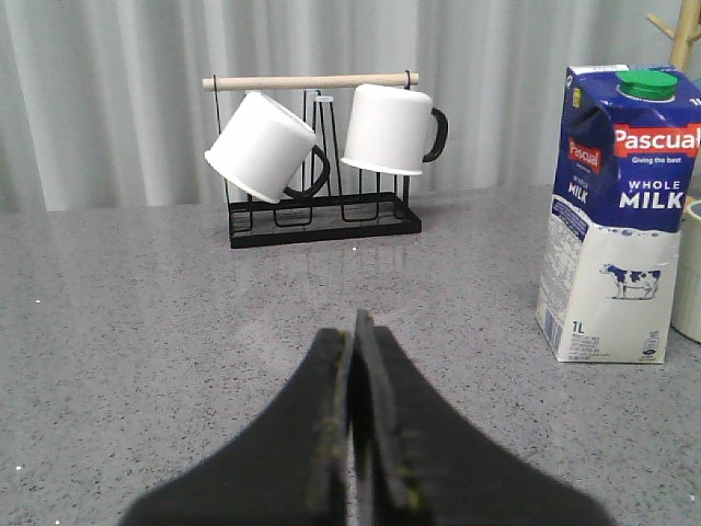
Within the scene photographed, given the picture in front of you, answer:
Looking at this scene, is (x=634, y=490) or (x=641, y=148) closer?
(x=634, y=490)

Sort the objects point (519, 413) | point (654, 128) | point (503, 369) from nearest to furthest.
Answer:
1. point (654, 128)
2. point (519, 413)
3. point (503, 369)

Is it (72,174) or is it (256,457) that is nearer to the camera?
(256,457)

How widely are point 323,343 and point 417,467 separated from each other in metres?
0.04

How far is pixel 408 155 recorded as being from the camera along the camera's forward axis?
576 mm

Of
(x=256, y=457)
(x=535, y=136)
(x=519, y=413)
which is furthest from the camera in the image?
(x=535, y=136)

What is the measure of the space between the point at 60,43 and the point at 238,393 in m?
0.53

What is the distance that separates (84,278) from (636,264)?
48.1 cm

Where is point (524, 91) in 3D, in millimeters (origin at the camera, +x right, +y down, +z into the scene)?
(249, -215, 781)

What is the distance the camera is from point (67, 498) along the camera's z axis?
0.29m

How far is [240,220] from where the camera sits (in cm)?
67.4

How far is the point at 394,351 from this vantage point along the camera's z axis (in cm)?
9.6

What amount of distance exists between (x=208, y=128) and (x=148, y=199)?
0.13 metres

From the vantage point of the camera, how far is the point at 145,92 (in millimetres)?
693

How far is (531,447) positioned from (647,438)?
0.07 m

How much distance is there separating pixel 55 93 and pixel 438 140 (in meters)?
0.48

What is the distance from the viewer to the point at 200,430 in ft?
1.10

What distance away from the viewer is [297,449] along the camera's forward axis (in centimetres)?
6.5

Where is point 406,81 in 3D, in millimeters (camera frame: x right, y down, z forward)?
(63, -181, 614)

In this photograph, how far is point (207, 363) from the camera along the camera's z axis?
1.313ft

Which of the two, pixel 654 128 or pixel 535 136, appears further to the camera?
pixel 535 136

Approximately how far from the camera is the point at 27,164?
70.9 centimetres

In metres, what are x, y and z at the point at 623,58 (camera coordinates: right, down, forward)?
(0.389, -0.260, 0.778)
